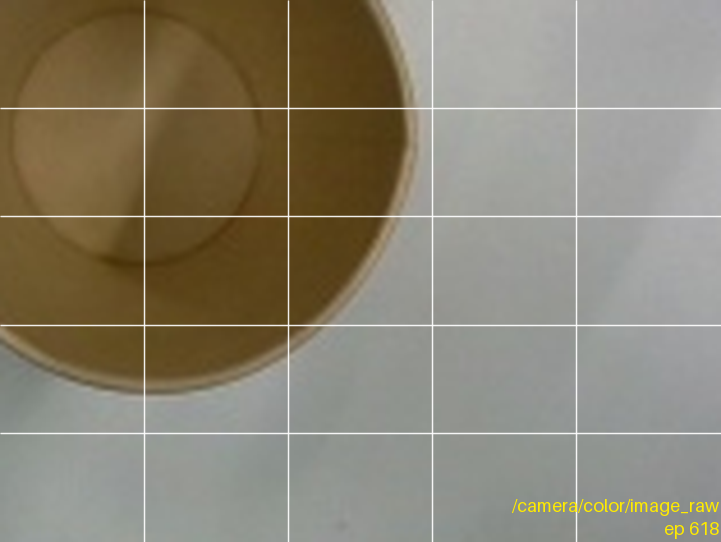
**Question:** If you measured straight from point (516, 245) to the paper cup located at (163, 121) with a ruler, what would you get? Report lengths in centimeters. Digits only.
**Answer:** 8.8

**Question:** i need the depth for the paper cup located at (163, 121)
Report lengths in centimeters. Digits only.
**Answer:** 21.3

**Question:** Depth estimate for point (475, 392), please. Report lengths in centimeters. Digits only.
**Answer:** 24.4

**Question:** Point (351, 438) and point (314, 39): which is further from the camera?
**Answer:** point (351, 438)

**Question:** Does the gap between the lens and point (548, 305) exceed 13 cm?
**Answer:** yes

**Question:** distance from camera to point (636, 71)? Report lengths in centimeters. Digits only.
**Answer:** 24.4

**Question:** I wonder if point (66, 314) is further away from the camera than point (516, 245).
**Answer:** no

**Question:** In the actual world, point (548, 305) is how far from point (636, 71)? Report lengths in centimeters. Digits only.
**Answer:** 5.8

